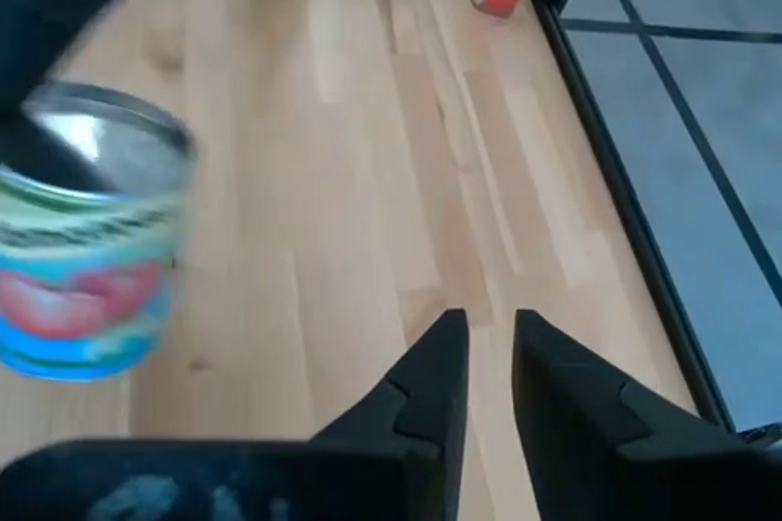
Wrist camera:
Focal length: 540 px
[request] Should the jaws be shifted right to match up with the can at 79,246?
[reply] no
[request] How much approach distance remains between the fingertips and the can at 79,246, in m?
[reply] about 0.075 m
